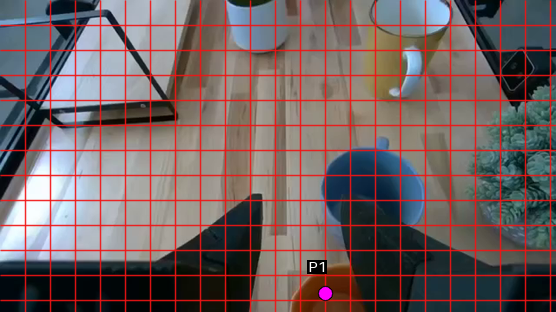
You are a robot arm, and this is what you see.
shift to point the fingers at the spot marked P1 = Right by 36 mm / down by 169 mm.
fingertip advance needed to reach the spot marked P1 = 123 mm.
